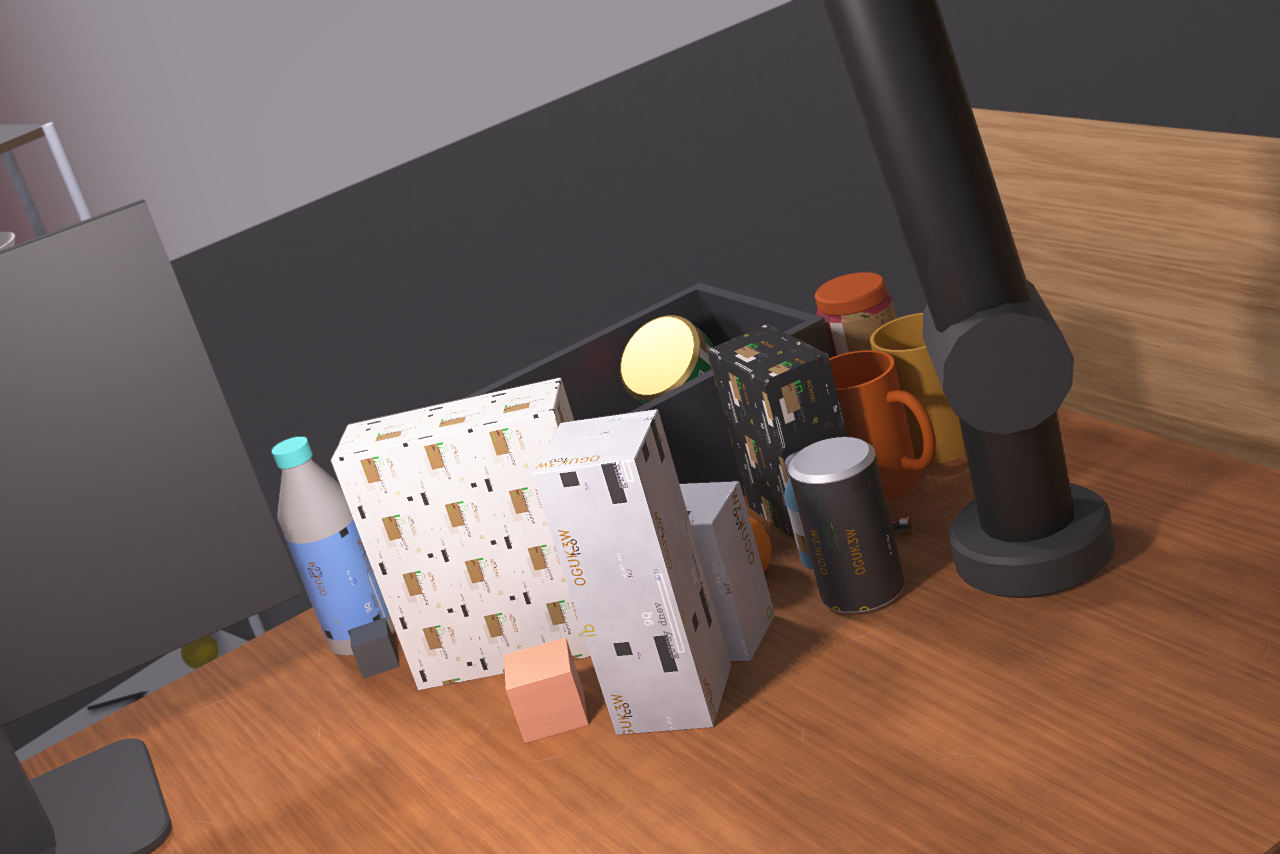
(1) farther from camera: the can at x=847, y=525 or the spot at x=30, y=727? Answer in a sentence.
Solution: Comparing the spot at x=30, y=727 and the can at x=847, y=525, the more distant object is the spot at x=30, y=727.
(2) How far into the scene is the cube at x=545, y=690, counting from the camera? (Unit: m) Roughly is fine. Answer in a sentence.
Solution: The camera is separated from the cube at x=545, y=690 by 1.2 m.
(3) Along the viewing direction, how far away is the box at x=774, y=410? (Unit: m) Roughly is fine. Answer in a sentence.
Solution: The distance between the lens and the box at x=774, y=410 is 1.3 m.
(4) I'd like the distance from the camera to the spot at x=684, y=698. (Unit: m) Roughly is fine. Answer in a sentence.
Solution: From the lens, the spot at x=684, y=698 is about 1.2 m away.
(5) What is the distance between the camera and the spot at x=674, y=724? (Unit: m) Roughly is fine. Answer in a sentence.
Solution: The spot at x=674, y=724 appears at a camera distance of 1.2 m.
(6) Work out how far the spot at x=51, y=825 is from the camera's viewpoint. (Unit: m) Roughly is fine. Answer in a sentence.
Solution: The distance between the lens and the spot at x=51, y=825 is 1.3 m.
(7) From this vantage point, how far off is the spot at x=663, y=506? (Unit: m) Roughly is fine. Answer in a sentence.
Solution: Relative to the camera, the spot at x=663, y=506 sits at a depth of 1.2 m.
